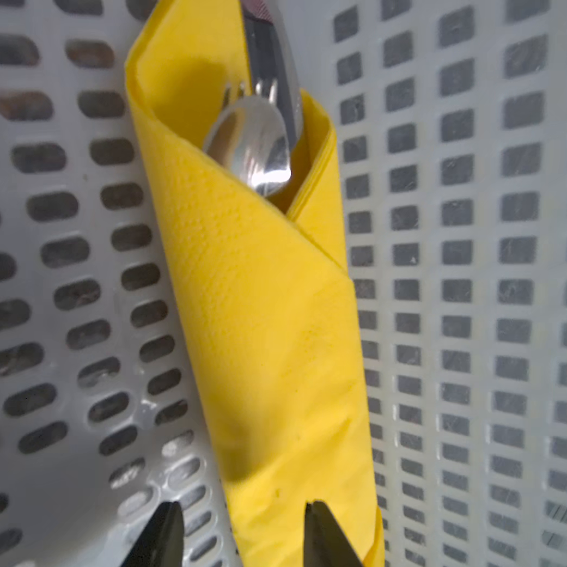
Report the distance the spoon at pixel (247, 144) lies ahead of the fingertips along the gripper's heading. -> Approximately 31mm
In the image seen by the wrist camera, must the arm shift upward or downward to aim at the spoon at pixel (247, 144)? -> Up
